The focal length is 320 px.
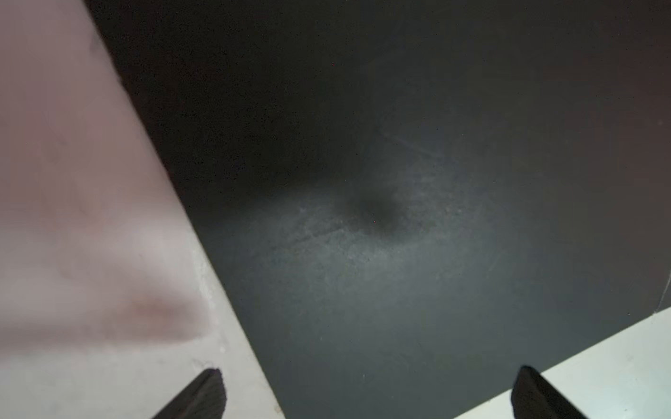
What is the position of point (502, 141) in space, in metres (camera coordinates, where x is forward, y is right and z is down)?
(0.105, 0.058, -0.022)

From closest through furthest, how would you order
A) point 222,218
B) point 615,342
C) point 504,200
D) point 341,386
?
point 222,218
point 504,200
point 341,386
point 615,342

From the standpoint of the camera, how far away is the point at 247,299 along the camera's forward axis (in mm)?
107

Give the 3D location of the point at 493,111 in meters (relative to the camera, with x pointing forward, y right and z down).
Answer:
(0.099, 0.051, -0.030)

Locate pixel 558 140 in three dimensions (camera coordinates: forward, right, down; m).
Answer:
(0.111, 0.083, -0.024)

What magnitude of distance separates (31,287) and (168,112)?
0.183 feet

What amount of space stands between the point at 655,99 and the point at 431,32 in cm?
10.5

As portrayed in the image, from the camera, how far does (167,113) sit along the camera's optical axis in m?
0.078

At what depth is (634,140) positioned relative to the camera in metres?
0.122

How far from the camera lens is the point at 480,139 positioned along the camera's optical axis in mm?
103

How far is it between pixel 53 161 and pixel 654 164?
0.702 ft

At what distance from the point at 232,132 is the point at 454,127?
2.59 inches

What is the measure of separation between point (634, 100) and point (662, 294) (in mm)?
154

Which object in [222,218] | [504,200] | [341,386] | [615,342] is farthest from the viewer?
[615,342]

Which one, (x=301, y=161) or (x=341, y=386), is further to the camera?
(x=341, y=386)

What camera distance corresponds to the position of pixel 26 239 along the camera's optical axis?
83 mm

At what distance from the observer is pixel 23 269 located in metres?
0.086

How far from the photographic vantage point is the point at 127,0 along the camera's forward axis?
2.68 inches

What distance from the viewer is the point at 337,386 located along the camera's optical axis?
0.138 metres

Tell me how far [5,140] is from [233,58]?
0.050m

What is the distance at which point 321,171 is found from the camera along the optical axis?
9.4 cm

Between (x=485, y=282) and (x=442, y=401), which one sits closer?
(x=485, y=282)

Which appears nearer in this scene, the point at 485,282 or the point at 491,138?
the point at 491,138
